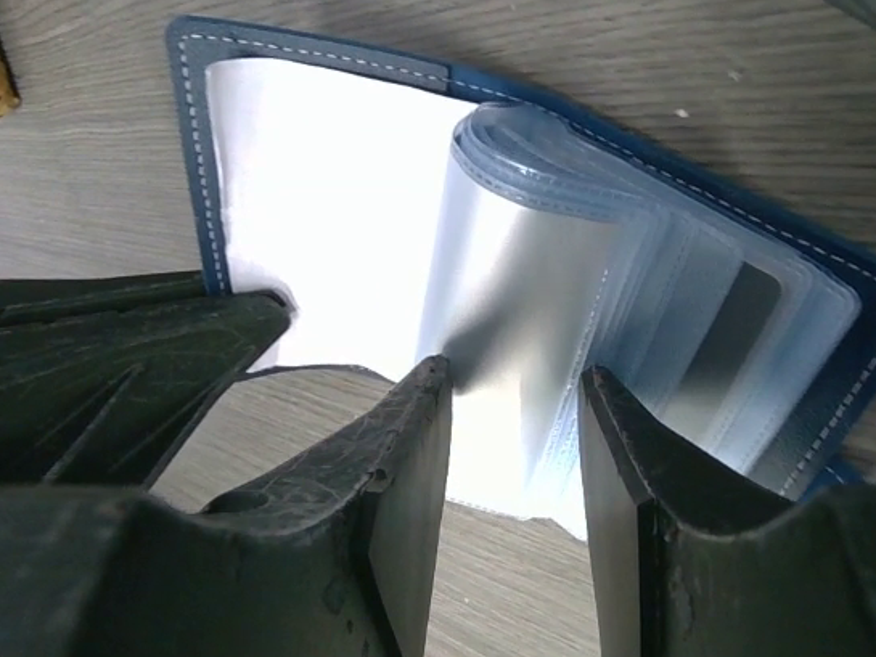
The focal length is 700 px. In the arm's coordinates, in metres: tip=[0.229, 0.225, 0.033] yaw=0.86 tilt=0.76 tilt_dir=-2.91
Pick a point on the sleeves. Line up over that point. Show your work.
Sleeves: at (548, 265)
Spot straight below the gripper: (518, 373)
Gap right in the image ≈ 0.008 m
Gap up in the image ≈ 0.028 m
Image right, in the arm's axes = (cos(yaw), sin(yaw)) = (cos(0.86), sin(0.86)) = (0.652, 0.758)
Image up, in the arm's axes = (-sin(yaw), cos(yaw)) = (-0.758, 0.652)
Move = gap right × image right + gap up × image up = 0.008 × (0.652, 0.758) + 0.028 × (-0.758, 0.652) = (-0.016, 0.024) m
New position = tip + move = (0.229, 0.225) + (-0.016, 0.024) = (0.213, 0.249) m
Distance to move = √((-0.016)² + 0.024²) = 0.029 m
Lined up already (within 0.02 m)? 0.029 ≥ 0.02, so no
